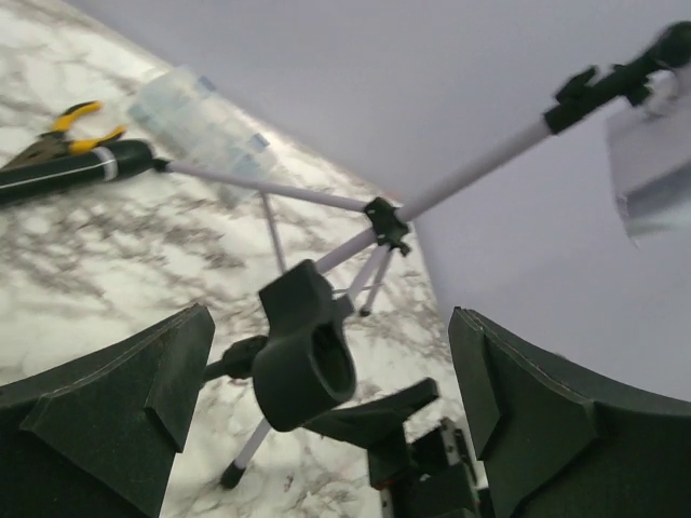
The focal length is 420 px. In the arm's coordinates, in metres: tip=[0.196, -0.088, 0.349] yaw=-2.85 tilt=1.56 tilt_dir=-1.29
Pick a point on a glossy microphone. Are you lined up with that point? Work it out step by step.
Glossy microphone: pixel (123, 159)
Where the gripper would land, going straight down: (31, 476)
Gap right in the image ≈ -0.053 m (measured in the arm's xy plane; from this camera angle, the point appears right of the landing spot)
Gap up in the image ≈ 0.323 m
Image right, in the arm's axes = (cos(yaw), sin(yaw)) = (cos(-2.85), sin(-2.85)) = (-0.958, -0.287)
Image up, in the arm's axes = (-sin(yaw), cos(yaw)) = (0.287, -0.958)
Move = gap right × image right + gap up × image up = -0.053 × (-0.958, -0.287) + 0.323 × (0.287, -0.958) = (0.143, -0.294) m
Goal = tip + move = (0.196, -0.088) + (0.143, -0.294) = (0.339, -0.382) m
Length of the move = √(0.143² + (-0.294)²) = 0.327 m
Lined up (within 0.02 m)? 0.327 ≥ 0.02, so no
